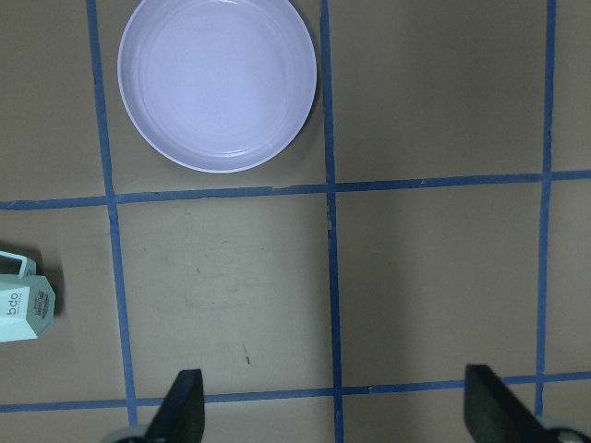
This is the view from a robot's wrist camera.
Q1. How far to go forward till I'm level with the plate at column 216, row 74 (centimetres)? Round it.
A1. 31

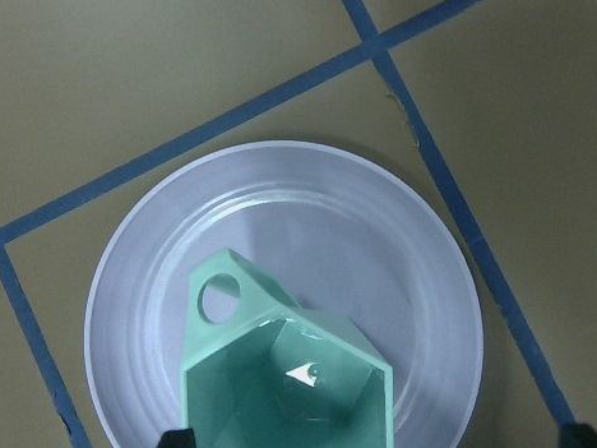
Q2. How far to go forward till I'm level with the plate at column 351, row 240 (centimetres)? Round it.
A2. 15

